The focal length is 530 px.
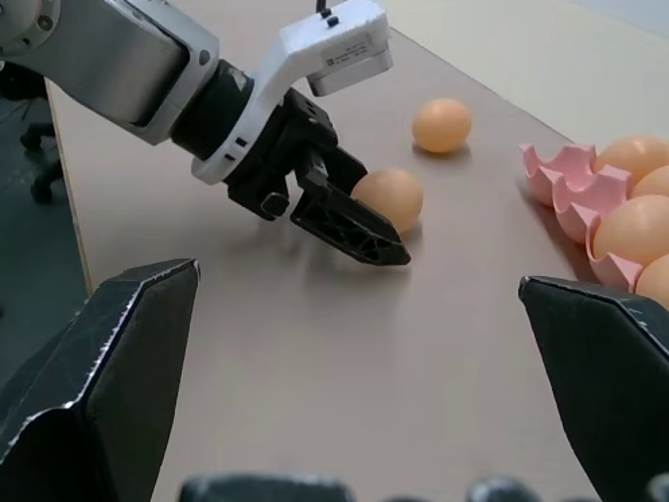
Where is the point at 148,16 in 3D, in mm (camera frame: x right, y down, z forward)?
(-79, -100, 224)

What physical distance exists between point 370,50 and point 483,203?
148mm

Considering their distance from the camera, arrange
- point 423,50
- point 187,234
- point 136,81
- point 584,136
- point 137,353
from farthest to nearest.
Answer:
point 423,50
point 584,136
point 187,234
point 136,81
point 137,353

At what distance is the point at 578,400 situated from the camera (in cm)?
8.5

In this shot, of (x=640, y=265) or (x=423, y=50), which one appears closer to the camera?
(x=640, y=265)

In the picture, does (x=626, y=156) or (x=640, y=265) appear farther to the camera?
(x=626, y=156)

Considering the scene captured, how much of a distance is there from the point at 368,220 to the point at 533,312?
0.593ft

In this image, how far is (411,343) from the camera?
0.824ft

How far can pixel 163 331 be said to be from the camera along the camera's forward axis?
0.259 ft

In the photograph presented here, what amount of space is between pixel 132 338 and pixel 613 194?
0.328 m

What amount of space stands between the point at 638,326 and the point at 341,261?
227mm

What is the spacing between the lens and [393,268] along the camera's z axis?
0.294m

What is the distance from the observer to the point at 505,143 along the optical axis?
428 mm

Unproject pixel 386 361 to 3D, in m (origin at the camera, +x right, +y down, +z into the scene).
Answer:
(0.024, 0.050, 0.241)

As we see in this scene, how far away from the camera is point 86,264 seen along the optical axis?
26.6cm

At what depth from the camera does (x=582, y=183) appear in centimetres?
34.7

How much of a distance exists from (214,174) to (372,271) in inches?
3.84

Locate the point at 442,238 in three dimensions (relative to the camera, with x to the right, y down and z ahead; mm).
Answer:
(64, -7, 321)

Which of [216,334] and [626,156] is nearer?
[216,334]

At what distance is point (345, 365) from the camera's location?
23.7 centimetres

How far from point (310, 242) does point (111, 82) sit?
132 mm

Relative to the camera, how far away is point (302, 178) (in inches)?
10.24

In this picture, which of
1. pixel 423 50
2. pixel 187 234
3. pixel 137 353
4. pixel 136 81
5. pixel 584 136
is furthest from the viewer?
pixel 423 50
